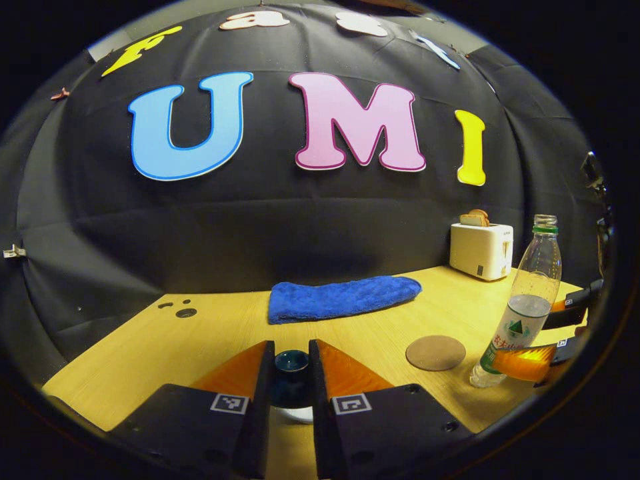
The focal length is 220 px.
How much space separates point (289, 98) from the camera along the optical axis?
376 millimetres

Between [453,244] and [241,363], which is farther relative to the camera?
[453,244]

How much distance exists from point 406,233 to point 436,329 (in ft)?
1.016

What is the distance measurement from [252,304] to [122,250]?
407 mm

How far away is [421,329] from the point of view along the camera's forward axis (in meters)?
0.309

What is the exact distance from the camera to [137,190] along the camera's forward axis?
348 mm

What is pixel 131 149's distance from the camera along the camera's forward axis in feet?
0.993

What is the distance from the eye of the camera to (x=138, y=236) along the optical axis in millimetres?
389

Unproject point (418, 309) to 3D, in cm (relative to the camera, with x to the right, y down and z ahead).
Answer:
(20.8, 15.8, 38.1)

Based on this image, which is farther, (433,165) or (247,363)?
(433,165)

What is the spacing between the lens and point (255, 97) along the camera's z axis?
36.0 cm

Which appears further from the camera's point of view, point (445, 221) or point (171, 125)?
point (445, 221)

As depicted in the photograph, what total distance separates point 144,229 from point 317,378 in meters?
0.536

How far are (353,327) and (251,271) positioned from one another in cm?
29.4

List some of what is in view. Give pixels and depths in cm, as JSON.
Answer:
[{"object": "coaster", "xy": [436, 353], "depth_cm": 23.0}, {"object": "lid", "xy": [291, 363], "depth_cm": 11.6}, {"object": "blue towel", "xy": [342, 298], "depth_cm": 45.9}]

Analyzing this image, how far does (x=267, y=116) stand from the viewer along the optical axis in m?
0.380

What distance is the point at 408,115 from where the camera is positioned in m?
0.430

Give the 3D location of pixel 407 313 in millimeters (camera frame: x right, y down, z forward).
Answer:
(179, 162, 376)
